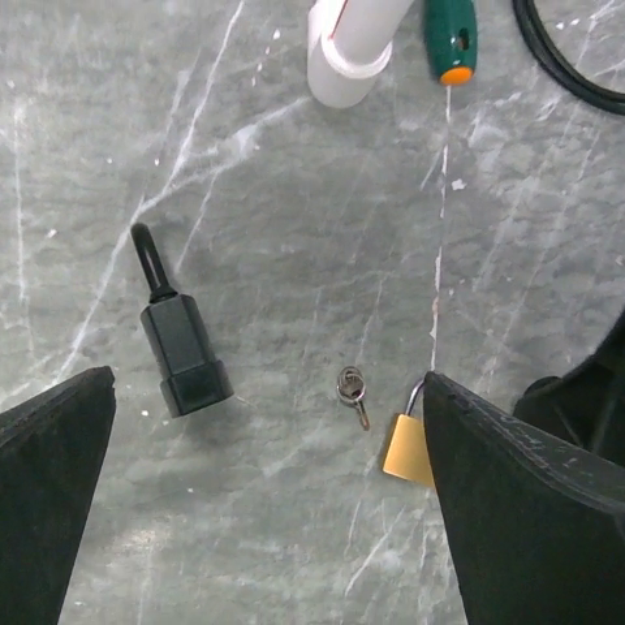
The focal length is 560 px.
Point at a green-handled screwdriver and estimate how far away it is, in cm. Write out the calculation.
Location: (449, 33)
Edges: (425, 42), (477, 42)
Size in the image = 477 - 425 = 52 px
True size ≈ 2.7 cm
Distance from the camera = focal length * true size / size in the image = 560 * 2.7 / 52 = 29.1 cm
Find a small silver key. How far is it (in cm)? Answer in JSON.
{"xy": [352, 387], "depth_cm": 29.6}
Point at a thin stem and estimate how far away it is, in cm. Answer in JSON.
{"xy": [152, 261], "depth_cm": 26.1}
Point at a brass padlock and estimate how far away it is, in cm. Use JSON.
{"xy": [406, 449], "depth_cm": 29.0}
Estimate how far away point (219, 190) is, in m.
0.289
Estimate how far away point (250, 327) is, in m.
0.289
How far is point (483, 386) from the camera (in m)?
0.312
